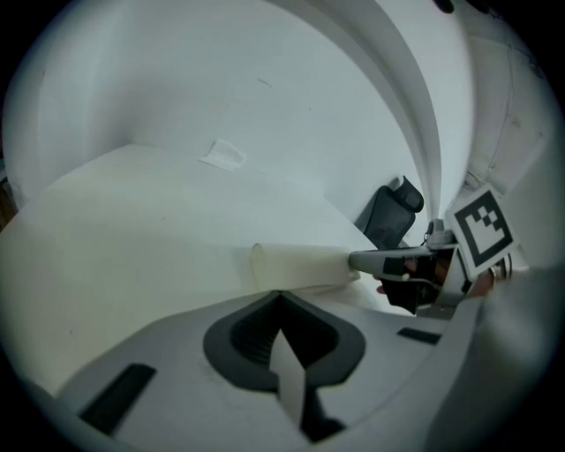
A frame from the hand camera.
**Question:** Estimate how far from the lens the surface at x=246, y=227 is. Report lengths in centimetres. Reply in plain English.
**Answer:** Along the camera's viewing axis, the surface at x=246, y=227 is 19.9 centimetres out.

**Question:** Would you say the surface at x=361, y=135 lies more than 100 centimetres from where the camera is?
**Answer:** No

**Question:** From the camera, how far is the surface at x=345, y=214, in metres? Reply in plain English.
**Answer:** The distance from the camera to the surface at x=345, y=214 is 0.805 metres.

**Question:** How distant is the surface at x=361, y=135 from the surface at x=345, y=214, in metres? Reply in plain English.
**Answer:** The estimated distance from the surface at x=361, y=135 to the surface at x=345, y=214 is 0.467 metres.

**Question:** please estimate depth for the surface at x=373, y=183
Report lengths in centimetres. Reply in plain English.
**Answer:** The camera is separated from the surface at x=373, y=183 by 71.6 centimetres.

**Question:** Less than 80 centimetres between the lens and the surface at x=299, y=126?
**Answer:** Yes

